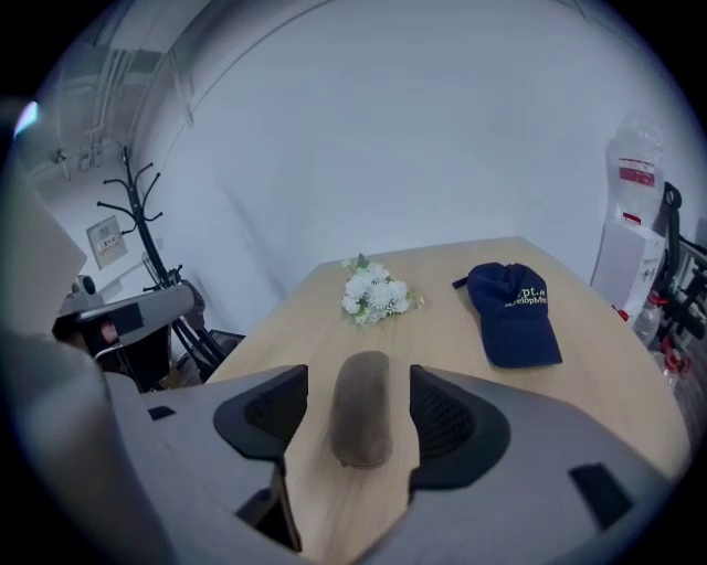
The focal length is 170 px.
Locate the table with one point.
Answer: [442, 321]
Camera-to-brown case range?
Answer: 25.9 centimetres
